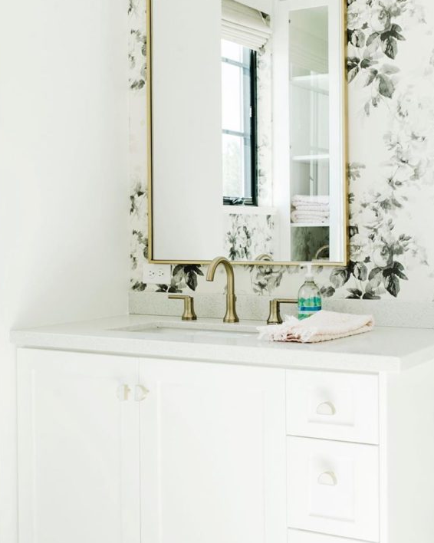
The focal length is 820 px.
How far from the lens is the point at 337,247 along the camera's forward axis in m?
2.45

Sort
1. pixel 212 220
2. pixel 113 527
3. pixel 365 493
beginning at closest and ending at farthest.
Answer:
pixel 365 493
pixel 113 527
pixel 212 220

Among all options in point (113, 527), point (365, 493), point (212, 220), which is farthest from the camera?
point (212, 220)

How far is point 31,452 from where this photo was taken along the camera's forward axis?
2355 millimetres

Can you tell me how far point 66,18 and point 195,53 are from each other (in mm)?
433

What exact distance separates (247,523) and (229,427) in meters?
0.23

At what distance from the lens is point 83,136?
2.64 m

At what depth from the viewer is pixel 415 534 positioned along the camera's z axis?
1.97 m

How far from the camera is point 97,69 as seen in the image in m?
2.71

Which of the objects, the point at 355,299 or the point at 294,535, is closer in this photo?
the point at 294,535

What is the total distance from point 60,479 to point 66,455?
73 mm

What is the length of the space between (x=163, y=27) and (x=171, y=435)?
1399 mm

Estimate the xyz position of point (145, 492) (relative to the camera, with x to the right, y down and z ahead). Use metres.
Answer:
(-0.19, 0.58, 2.15)

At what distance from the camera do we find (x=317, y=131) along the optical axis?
8.06ft

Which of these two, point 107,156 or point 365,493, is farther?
point 107,156

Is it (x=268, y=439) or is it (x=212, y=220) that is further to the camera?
(x=212, y=220)

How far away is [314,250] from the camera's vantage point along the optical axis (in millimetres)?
2485

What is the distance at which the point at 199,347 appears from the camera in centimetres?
203

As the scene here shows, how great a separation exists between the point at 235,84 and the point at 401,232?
712 mm

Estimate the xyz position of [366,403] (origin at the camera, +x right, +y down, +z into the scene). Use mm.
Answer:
(328, 289, 1817)

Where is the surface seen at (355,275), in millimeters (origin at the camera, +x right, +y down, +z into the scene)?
(414, 12, 2455)

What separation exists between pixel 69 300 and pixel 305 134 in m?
0.90

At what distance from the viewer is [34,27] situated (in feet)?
7.95
